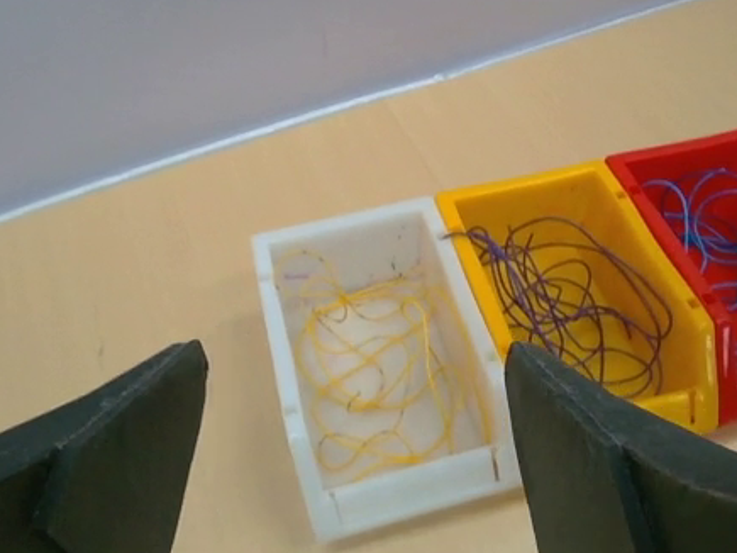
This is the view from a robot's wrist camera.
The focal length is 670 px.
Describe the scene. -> Three open plastic bins, white, yellow and red, sit side by side on a light tan surface. They hold tangled thin strands in yellow, dark purple and blue respectively. Two dark gripper fingers reach in from the bottom of the view.
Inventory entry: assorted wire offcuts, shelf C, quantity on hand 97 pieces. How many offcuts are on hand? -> 97 pieces
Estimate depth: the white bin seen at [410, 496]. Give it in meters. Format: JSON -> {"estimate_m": 0.359}
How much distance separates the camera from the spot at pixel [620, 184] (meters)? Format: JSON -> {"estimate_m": 0.432}
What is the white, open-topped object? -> It is a plastic bin with tangled yellow strands inside.
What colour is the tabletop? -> The tabletop is a light tan colour.
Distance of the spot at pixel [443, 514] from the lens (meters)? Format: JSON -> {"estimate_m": 0.387}
